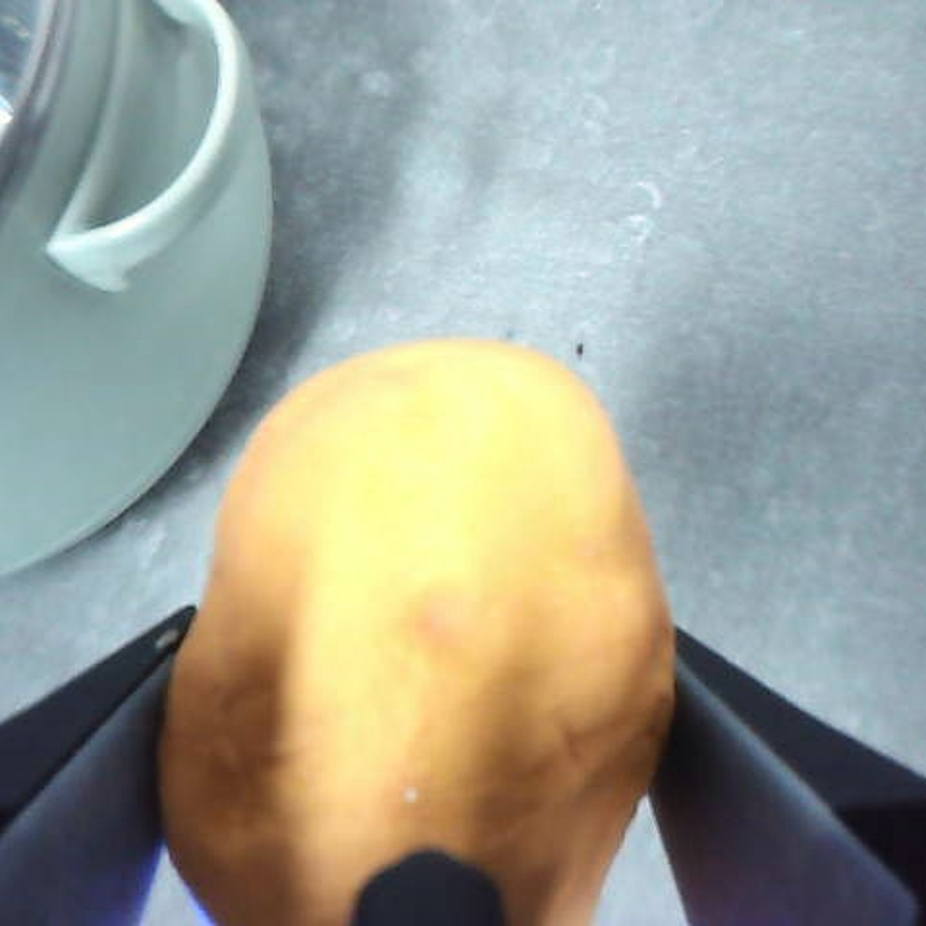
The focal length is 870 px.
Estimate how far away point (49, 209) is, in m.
0.194
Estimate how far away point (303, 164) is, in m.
0.328
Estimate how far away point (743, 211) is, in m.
0.286
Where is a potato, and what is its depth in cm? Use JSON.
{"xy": [419, 618], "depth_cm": 8.3}
